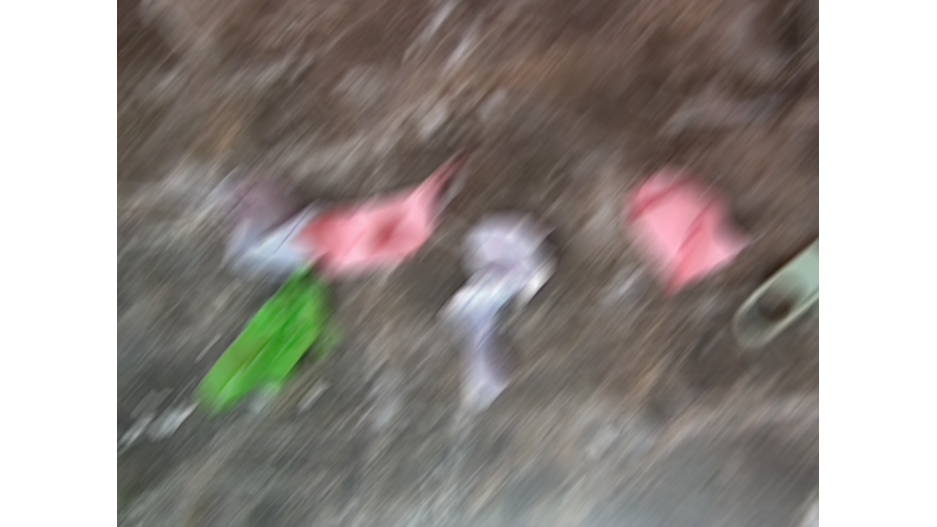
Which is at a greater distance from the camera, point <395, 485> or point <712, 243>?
point <395, 485>
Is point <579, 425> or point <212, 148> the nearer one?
point <579, 425>
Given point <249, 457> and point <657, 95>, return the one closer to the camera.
point <657, 95>
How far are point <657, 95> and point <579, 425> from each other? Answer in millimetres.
145
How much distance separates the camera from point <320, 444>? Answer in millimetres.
306
